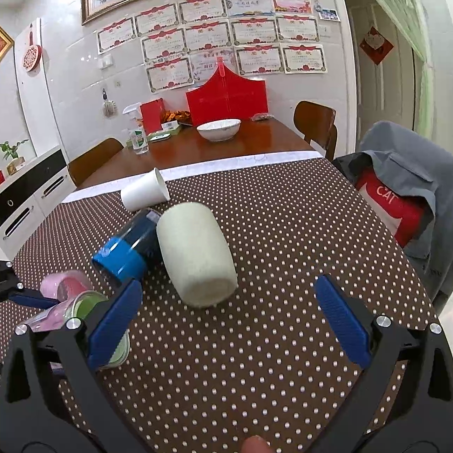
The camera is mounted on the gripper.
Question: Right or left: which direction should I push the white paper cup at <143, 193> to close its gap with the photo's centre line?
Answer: right

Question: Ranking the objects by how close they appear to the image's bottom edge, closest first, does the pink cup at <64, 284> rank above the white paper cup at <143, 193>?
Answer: yes

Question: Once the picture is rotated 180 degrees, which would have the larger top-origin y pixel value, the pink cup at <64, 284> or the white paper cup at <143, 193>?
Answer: the white paper cup

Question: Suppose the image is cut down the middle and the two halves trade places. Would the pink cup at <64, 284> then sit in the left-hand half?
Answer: no

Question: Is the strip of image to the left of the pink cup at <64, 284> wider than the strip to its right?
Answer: no

